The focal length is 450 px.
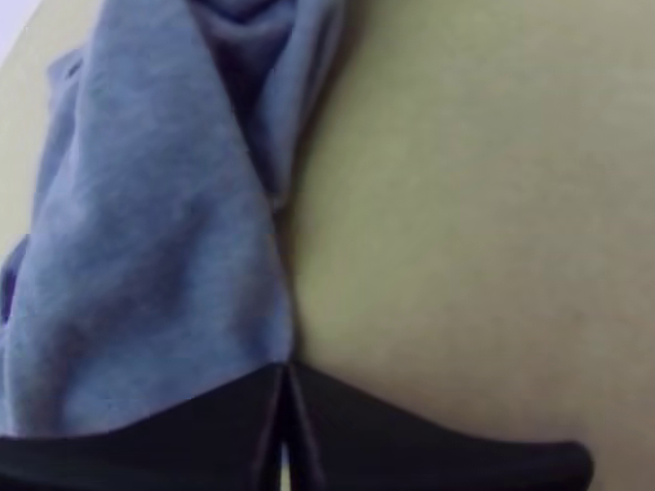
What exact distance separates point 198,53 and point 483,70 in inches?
2.75

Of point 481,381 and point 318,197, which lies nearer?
point 481,381

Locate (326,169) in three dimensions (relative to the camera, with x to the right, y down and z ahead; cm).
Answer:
(0.0, -1.9, 10.8)

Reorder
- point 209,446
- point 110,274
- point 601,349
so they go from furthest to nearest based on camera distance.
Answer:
point 110,274 > point 601,349 > point 209,446

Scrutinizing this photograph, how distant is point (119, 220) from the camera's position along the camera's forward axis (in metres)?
0.097

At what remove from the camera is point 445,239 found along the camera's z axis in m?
0.093

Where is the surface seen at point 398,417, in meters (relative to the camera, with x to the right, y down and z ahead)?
(0.011, 0.026, 0.065)

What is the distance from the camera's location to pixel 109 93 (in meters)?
0.098

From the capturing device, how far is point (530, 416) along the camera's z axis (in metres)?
0.077

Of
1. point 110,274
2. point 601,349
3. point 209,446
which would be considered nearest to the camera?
point 209,446

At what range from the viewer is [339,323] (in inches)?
3.85

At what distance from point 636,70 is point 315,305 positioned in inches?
3.87

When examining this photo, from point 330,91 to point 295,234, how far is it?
0.131ft

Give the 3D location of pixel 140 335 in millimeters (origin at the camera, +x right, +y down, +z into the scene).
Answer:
(-46, 22, 102)

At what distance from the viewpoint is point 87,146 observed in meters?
0.097

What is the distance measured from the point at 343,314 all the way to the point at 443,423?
3.2 centimetres

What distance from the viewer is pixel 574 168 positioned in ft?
0.280

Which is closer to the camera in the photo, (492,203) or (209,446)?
(209,446)

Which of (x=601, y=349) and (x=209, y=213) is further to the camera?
(x=209, y=213)

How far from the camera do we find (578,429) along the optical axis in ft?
0.239

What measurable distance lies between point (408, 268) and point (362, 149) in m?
0.032

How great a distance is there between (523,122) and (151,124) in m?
0.087

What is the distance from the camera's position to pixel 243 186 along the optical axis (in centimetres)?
10.2
